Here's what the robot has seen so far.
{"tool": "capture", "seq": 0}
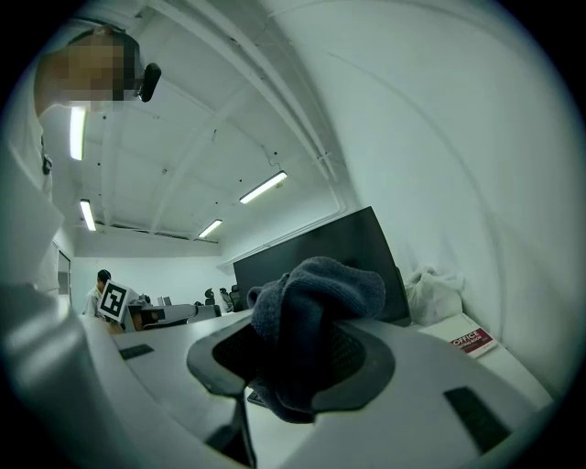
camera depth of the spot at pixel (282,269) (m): 0.50
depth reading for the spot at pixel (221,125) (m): 1.66
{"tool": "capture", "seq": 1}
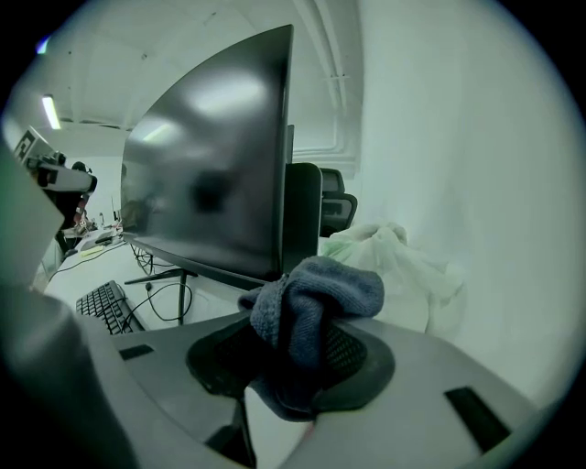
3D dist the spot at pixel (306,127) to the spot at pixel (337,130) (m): 0.83
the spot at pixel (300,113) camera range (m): 2.45
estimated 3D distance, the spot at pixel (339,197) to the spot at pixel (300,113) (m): 2.99
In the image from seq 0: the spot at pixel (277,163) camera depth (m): 2.87
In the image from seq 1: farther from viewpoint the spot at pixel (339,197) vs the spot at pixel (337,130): spot at pixel (337,130)
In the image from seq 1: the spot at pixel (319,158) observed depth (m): 2.73
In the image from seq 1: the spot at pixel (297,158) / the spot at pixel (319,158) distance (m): 0.49
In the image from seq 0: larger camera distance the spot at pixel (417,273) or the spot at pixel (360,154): spot at pixel (360,154)
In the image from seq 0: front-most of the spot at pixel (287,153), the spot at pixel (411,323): spot at pixel (411,323)
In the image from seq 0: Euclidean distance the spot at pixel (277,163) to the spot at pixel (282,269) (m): 3.00
